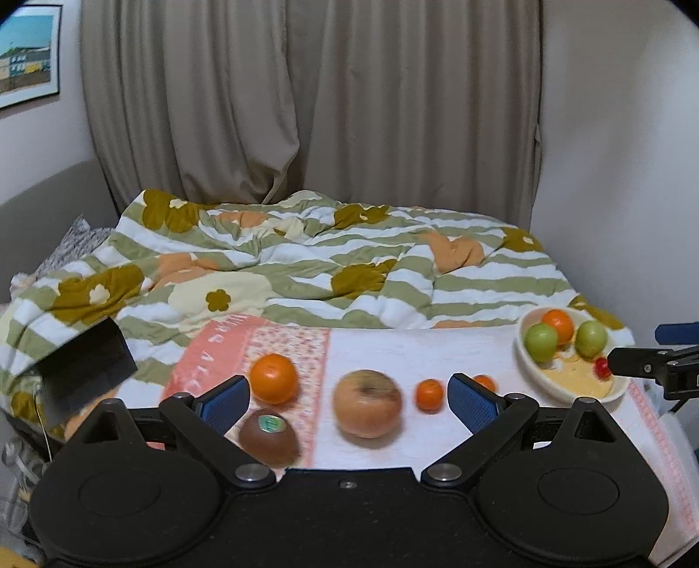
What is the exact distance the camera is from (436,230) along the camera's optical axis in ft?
3.851

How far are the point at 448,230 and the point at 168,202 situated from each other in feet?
3.459

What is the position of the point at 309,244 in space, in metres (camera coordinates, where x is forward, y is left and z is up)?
(1.086, 0.136, 0.200)

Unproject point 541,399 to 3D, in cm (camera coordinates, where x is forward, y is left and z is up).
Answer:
(35.3, -24.4, -12.1)

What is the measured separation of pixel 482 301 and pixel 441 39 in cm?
113.1

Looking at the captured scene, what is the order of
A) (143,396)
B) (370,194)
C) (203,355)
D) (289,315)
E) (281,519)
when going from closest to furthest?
(281,519) → (203,355) → (143,396) → (289,315) → (370,194)

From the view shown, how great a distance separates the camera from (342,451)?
12.23 inches

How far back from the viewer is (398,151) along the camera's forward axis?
1356mm

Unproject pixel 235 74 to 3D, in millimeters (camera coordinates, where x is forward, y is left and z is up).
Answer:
(1023, 462, 933)

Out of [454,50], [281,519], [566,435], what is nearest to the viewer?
[281,519]

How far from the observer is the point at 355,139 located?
1339 mm

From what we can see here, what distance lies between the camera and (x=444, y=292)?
2.905 ft

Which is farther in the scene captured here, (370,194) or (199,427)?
(370,194)

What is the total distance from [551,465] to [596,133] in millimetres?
1272

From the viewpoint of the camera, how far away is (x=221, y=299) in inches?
31.18

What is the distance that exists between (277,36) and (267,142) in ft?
1.530

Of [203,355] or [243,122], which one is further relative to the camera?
[243,122]

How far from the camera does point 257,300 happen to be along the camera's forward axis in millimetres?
817

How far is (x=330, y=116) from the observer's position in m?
1.227

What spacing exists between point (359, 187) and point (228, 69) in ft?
2.718

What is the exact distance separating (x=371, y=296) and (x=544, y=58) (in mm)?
1349

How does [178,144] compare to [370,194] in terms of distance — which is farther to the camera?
[370,194]

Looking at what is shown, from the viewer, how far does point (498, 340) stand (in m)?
0.442
